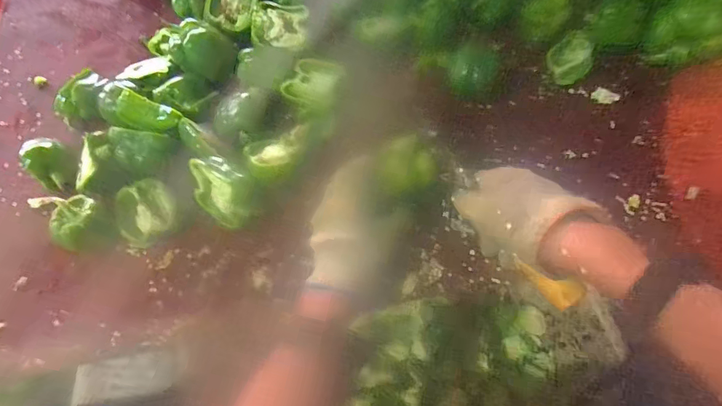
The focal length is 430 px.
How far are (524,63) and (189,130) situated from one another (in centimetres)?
43.6

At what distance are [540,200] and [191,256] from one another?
369 millimetres

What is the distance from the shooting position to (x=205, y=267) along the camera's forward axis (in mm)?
482

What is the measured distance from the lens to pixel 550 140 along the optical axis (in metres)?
0.542

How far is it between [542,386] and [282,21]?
0.646 m

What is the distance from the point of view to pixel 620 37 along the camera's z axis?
0.532 metres

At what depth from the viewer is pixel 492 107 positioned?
0.573 metres

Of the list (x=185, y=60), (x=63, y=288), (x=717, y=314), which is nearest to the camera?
(x=717, y=314)

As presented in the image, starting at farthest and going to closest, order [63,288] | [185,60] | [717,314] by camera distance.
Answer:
[185,60], [63,288], [717,314]

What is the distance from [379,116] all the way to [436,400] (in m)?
0.389

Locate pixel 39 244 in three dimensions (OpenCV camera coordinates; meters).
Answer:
(-0.369, 0.048, 0.491)

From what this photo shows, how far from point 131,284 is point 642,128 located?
63.0cm

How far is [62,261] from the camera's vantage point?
0.481 m

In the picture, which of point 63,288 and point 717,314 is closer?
point 717,314

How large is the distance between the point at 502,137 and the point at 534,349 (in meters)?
0.360

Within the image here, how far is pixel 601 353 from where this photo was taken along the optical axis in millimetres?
530

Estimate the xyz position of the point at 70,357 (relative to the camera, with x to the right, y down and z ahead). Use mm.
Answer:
(-299, 159, 441)

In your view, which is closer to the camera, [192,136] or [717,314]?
[717,314]

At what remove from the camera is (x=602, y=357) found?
1.734 ft

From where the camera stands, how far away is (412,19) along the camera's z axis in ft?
1.857

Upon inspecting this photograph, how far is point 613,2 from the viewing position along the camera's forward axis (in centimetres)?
52.5

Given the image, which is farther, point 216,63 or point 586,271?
point 216,63

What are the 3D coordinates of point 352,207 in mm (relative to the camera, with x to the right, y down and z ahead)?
(-9, 5, 422)
